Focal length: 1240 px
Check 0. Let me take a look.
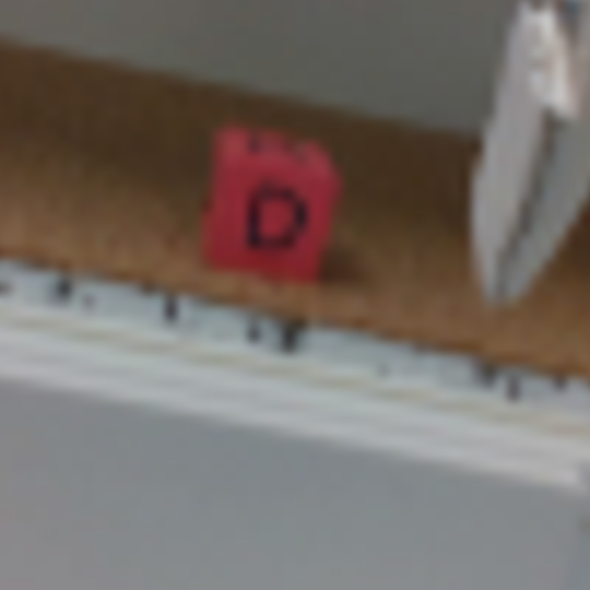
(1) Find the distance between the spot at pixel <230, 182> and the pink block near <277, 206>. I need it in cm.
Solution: 1.6 cm
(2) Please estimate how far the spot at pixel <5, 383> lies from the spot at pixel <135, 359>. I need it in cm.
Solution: 3.8 cm
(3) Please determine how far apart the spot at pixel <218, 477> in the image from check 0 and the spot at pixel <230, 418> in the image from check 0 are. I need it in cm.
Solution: 1.5 cm
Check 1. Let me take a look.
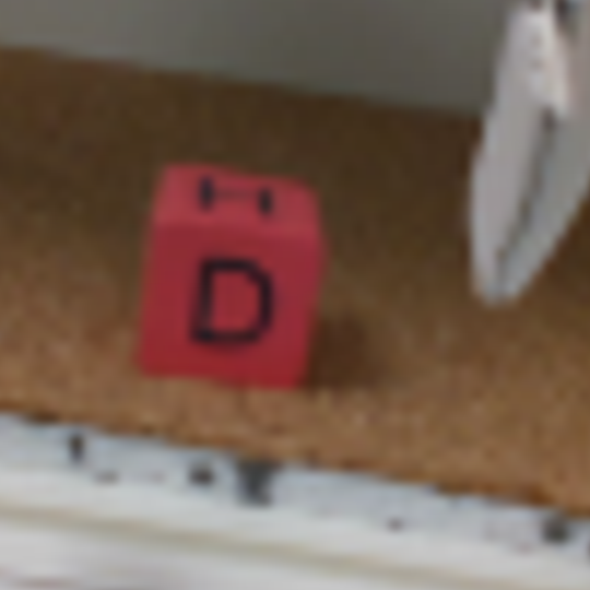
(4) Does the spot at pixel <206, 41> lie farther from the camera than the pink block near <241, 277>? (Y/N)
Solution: Y
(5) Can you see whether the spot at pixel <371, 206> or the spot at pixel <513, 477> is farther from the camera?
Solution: the spot at pixel <371, 206>
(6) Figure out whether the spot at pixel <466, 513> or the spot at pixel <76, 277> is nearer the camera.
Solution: the spot at pixel <466, 513>
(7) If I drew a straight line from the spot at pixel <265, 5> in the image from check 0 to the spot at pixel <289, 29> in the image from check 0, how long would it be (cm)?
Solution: 1.7 cm
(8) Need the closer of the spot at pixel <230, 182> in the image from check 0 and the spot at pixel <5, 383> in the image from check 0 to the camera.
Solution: the spot at pixel <5, 383> in the image from check 0
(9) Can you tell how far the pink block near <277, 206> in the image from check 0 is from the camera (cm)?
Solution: 36.5 cm
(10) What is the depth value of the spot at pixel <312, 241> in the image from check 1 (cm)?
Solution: 24.4 cm
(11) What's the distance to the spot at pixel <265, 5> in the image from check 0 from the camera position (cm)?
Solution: 63.5 cm
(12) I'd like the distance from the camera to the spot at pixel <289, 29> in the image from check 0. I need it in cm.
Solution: 64.0 cm
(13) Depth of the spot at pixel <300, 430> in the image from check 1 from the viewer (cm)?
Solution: 24.2 cm
